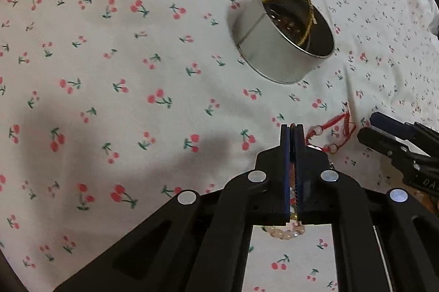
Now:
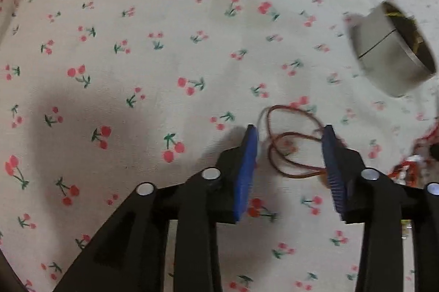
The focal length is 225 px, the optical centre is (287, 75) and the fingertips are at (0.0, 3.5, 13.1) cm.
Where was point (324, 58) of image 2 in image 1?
[189, 48]
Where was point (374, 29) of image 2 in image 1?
[251, 13]
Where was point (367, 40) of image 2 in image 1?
[245, 26]
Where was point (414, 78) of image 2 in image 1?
[300, 62]
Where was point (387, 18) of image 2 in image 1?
[264, 0]
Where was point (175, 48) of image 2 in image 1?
[57, 54]
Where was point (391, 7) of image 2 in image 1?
out of view
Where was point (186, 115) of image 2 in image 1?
[63, 111]
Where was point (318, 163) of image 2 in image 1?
[176, 154]
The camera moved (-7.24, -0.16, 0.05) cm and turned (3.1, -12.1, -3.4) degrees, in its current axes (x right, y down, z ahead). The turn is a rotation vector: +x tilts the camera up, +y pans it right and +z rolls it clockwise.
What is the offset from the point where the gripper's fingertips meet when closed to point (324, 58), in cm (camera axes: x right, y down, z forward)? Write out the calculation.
In image 1: (189, 48)
Lens distortion: too large to triangulate
Estimated depth ≈ 18.4 cm
Right of the camera = (x - centre x) * depth / focal length = (324 - 287) * 18.4 / 225 = 3.0 cm
Down from the camera = (y - centre y) * depth / focal length = (58 - 75) * 18.4 / 225 = -1.4 cm
Offset = (right, down, depth) - fingertips = (3.0, -1.4, 18.4) - (0.0, 3.5, 13.1) = (3.0, -4.9, 5.3) cm
Between the fingers? no
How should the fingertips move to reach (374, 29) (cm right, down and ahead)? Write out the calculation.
In image 1: (251, 13)
Lens distortion: too large to triangulate
Estimated depth ≈ 20.5 cm
Right of the camera ≈ 8.5 cm
Down from the camera ≈ -4.5 cm
Offset = (right, down, depth) - fingertips = (8.5, -4.5, 20.5) - (0.0, 3.5, 13.1) = (8.5, -8.0, 7.4) cm
Between the fingers? no
